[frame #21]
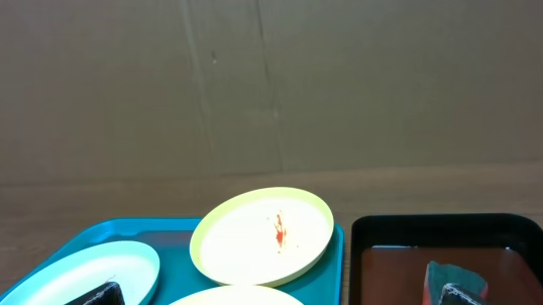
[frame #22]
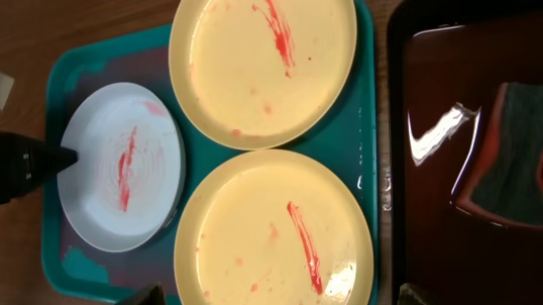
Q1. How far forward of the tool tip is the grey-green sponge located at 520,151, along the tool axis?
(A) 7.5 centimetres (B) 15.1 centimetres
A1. (B) 15.1 centimetres

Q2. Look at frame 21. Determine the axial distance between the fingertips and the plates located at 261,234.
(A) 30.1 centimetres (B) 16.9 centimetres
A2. (A) 30.1 centimetres

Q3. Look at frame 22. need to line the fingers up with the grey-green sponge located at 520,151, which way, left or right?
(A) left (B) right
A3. (B) right

